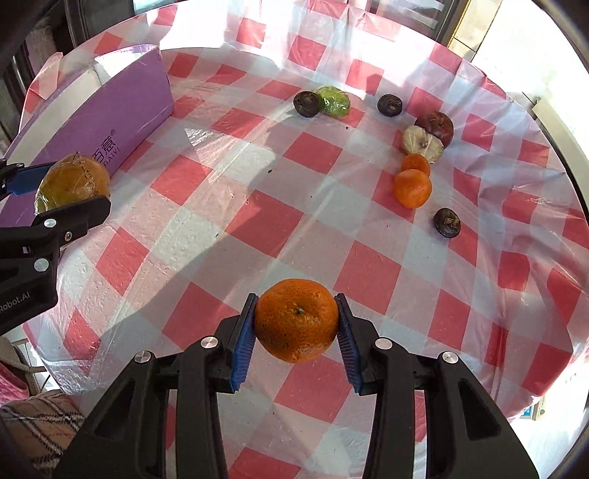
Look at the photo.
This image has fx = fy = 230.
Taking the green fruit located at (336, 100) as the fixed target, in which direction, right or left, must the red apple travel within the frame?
Left.
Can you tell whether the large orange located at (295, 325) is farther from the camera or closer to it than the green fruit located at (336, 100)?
Closer.
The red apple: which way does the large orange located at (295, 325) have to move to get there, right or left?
Right.
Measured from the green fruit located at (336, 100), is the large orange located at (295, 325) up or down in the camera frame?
Down.
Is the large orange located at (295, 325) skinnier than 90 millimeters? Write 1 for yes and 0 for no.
1
